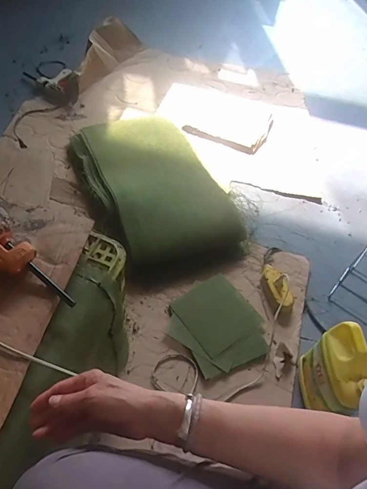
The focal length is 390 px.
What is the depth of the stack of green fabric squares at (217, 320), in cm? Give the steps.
Edges: (193, 286), (256, 359)
True size ≈ 23.5 cm
Apparent size = √((256 - 193)² + (359 - 286)²) = 96 px
Distance from the camera = focal length × true size / apparent size = 390 × 23.5 / 96 = 95.5 cm
